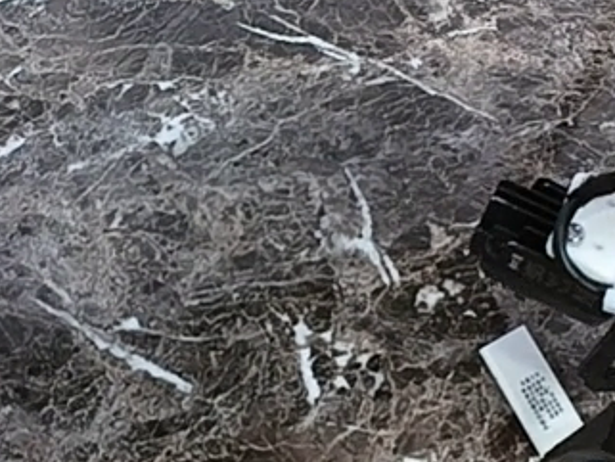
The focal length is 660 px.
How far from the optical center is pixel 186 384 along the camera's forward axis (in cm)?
28.3

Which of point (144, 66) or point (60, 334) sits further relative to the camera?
point (144, 66)

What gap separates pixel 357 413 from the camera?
0.288m

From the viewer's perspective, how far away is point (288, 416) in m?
0.283

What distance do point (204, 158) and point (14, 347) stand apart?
0.455 feet

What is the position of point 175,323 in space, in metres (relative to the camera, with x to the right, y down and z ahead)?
(-0.060, 0.042, 0.296)

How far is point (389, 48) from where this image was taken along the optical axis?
406 mm

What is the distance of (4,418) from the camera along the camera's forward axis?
0.260 metres

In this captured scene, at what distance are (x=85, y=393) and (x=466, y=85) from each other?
28.7cm

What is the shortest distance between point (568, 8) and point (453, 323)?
29.2cm

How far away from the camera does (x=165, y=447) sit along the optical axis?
267mm

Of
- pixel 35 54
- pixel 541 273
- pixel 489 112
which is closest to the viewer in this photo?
pixel 541 273

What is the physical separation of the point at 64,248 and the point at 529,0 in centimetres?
37.4

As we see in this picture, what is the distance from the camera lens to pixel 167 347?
0.952 ft

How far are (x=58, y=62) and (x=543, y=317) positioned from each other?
309 millimetres

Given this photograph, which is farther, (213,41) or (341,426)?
(213,41)

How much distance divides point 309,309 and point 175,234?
0.075 m

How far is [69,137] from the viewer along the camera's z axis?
1.110 feet

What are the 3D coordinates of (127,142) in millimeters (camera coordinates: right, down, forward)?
(-97, -47, 342)

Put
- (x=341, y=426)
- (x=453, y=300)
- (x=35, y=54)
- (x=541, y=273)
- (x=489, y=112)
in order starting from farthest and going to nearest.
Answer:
1. (x=489, y=112)
2. (x=35, y=54)
3. (x=453, y=300)
4. (x=341, y=426)
5. (x=541, y=273)

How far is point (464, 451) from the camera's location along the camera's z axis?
0.935 feet

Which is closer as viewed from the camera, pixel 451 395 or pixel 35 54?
pixel 451 395

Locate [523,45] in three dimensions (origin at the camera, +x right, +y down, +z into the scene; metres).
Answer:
(0.152, -0.128, 0.431)
